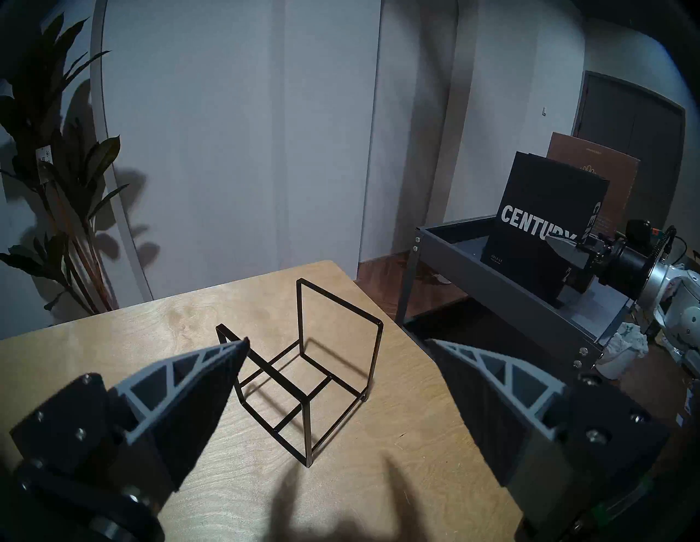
Question: how much further back is the spot at (429, 274) compared to the spot at (272, 159)
A) 0.6 metres
B) 0.3 metres
Answer: A) 0.6 metres

Question: Looking at this photo, what's the depth of the spot at (337, 364)?
A) 0.2 metres
B) 0.4 metres
Answer: B) 0.4 metres

Question: does the spot at (435, 22) sit closer to the lens than the spot at (426, 214) does
A) Yes
B) No
Answer: A) Yes

Question: 1.5 metres: is the spot at (546, 58) farther than that from the camera?
A) Yes
B) No
Answer: A) Yes

Question: Is the spot at (279, 429) in excess of 0.2 metres from the lens?
A) No
B) Yes
Answer: B) Yes

